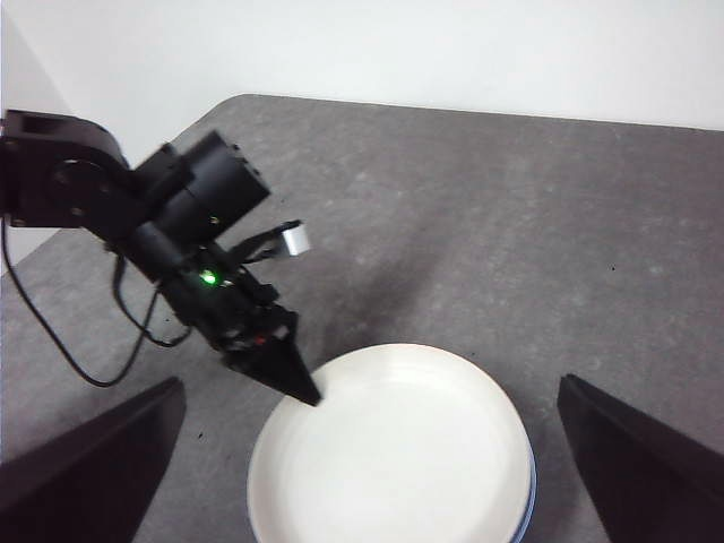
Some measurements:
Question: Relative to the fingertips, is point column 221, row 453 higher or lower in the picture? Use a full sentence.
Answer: In the picture, point column 221, row 453 appears lower than the fingertips.

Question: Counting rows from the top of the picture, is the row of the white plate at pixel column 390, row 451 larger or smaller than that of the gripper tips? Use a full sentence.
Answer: The row number is larger for the white plate at pixel column 390, row 451.

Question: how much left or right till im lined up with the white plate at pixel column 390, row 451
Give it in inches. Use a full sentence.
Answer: With respect to the gripper tips, the lateral displacement of the white plate at pixel column 390, row 451 is 0.6 in right.

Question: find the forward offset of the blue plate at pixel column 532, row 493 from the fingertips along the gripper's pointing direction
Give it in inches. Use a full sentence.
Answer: The fingertips would draw level with the blue plate at pixel column 532, row 493 after a forward move of 6.3 in.

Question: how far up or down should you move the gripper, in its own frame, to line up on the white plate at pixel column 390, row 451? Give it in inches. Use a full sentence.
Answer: The TCP, moving up or down in the gripper's frame to center on the white plate at pixel column 390, row 451, needs to go 8.4 in down.

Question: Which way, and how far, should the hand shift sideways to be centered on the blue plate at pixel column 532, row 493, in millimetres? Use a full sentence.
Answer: The lateral move that lines the hand up with the blue plate at pixel column 532, row 493 is 106 mm right.

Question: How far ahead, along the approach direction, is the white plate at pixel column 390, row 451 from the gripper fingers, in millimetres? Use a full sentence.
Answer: Only counting the approach direction, the white plate at pixel column 390, row 451 is forward of the fingertip plane by 225 mm.

